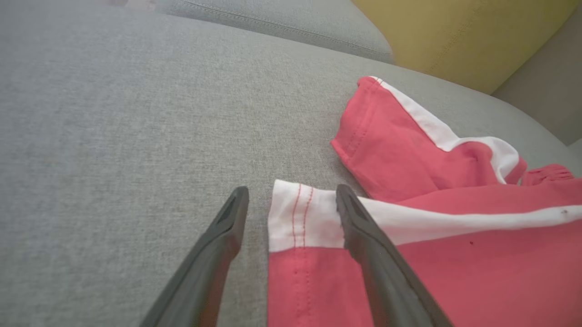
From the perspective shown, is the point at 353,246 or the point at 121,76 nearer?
the point at 353,246

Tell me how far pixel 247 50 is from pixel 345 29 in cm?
37.7

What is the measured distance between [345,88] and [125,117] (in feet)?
0.61

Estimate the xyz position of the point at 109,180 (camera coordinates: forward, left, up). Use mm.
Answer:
(103, 86, -4)

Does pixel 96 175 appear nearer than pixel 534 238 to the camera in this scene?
Yes

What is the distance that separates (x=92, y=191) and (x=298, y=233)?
96mm

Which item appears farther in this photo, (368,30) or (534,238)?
(368,30)

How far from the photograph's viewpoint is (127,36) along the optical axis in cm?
18.2

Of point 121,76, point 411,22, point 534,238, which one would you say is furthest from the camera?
point 411,22

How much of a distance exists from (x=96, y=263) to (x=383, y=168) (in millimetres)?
150

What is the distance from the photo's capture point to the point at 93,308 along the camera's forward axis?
0.08 m

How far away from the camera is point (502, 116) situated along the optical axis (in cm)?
35.6

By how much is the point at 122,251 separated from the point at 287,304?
7.1cm

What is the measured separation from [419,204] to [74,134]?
188 millimetres

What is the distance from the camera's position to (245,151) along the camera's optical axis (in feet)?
0.45

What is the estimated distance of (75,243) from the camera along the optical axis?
0.09 m

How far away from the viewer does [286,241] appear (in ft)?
0.35

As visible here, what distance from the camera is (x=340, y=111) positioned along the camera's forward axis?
0.632 feet

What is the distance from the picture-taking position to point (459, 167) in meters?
0.16

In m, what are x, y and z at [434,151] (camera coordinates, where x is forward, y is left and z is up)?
(0.174, -0.114, 0.018)

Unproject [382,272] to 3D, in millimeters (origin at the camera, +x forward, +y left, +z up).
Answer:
(64, -27, -29)

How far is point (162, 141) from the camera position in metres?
0.12

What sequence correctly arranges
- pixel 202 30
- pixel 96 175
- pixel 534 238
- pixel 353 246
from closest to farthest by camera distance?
pixel 353 246, pixel 96 175, pixel 534 238, pixel 202 30
